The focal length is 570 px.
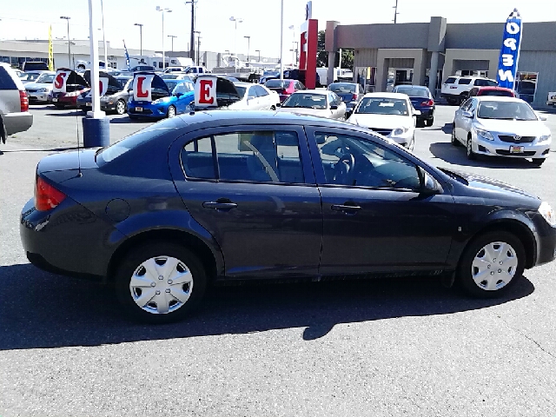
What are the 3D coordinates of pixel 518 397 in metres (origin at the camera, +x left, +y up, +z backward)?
(-1.52, -1.20, -3.58)

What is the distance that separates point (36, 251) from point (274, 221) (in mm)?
1816

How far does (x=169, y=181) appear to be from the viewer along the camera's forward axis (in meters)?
4.26

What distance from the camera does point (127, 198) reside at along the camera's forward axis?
4156 millimetres

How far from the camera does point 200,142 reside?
14.5ft

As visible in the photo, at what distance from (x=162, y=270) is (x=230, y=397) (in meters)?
1.21

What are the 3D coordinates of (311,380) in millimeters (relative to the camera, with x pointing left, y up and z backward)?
(-218, -1120, -3693)

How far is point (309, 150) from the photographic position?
15.1 feet

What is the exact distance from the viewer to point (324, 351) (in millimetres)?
4086

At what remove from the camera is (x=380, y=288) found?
5348 millimetres

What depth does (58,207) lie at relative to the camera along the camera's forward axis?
416cm

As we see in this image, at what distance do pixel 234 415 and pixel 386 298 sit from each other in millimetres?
2242

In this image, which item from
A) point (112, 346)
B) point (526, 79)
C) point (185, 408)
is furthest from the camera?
point (526, 79)

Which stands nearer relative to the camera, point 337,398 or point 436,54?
point 337,398

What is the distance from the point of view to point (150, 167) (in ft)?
14.0

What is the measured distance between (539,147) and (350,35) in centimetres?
3607

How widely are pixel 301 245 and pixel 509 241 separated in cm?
195

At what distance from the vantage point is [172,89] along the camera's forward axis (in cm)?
2230

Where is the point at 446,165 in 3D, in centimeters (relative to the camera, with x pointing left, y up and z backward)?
(-384, 98, -1291)

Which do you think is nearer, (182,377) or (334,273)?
(182,377)

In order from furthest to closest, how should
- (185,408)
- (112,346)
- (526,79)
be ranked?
(526,79) → (112,346) → (185,408)

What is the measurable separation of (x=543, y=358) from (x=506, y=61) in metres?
28.8

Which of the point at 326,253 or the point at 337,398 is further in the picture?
the point at 326,253
